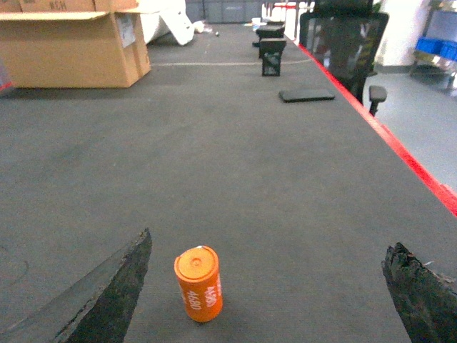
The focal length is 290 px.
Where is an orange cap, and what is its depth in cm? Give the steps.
Position in the image: (199, 284)
Opposite edges: (181, 290), (219, 279)
Size in the image = sqrt((219 - 181)^2 + (290 - 279)^2) = 40 px
Actual size ≈ 4.0 cm
Distance = focal length * actual size / size in the image = 290 * 4.0 / 40 = 29.0 cm
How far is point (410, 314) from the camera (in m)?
0.086
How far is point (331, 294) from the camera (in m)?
0.348
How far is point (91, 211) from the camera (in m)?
0.486
